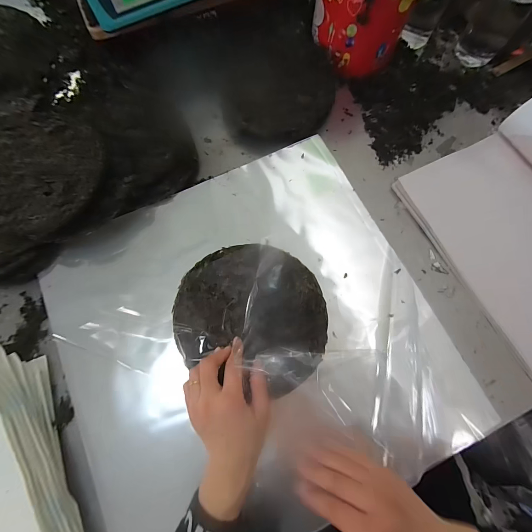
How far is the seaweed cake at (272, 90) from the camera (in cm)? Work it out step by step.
Endpoints: (221, 90), (336, 90)
Actual span ≈ 20.1 cm
Span in the image = 336 - 221 = 115 px
Focal length ≈ 280 px
Distance from the camera = focal length × actual span / span in the image = 280 × 20.1 / 115 = 48.9 cm
